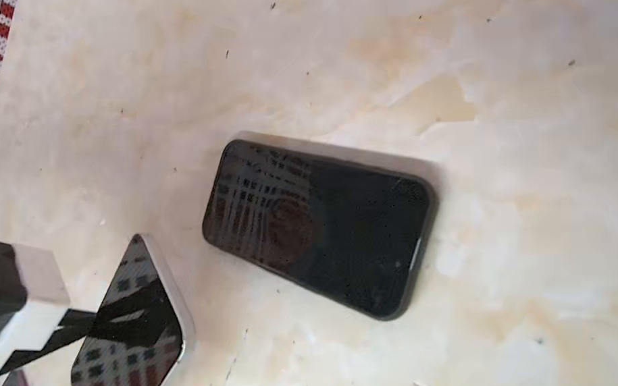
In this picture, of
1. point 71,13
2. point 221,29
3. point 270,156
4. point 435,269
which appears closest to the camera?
point 435,269

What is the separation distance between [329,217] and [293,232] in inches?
1.01

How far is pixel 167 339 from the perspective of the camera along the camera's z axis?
0.216 meters

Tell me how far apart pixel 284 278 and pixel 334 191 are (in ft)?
0.204

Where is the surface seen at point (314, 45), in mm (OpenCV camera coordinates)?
(1, -92, 314)

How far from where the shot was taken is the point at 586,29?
245 mm

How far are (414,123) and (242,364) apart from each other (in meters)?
0.175

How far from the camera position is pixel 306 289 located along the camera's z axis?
0.910 ft

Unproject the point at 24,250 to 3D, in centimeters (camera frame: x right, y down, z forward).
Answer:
(-11.4, 2.2, 16.3)

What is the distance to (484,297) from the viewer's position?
24.2 centimetres

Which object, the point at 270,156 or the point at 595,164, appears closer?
the point at 595,164

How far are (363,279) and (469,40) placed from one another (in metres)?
0.132

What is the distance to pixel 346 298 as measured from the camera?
0.862ft

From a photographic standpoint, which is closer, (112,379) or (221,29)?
(112,379)

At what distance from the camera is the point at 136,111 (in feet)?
1.298

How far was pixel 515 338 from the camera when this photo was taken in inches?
9.19

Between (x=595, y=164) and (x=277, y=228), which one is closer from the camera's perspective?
(x=595, y=164)

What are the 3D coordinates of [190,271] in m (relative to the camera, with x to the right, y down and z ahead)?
(-0.090, 0.056, 0.331)

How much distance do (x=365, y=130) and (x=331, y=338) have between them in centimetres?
11.6

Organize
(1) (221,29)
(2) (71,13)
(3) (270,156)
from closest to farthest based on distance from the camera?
1. (3) (270,156)
2. (1) (221,29)
3. (2) (71,13)

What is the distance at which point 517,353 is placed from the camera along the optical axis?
232mm

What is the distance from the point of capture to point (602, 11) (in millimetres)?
243

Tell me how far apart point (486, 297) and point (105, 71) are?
0.382 m
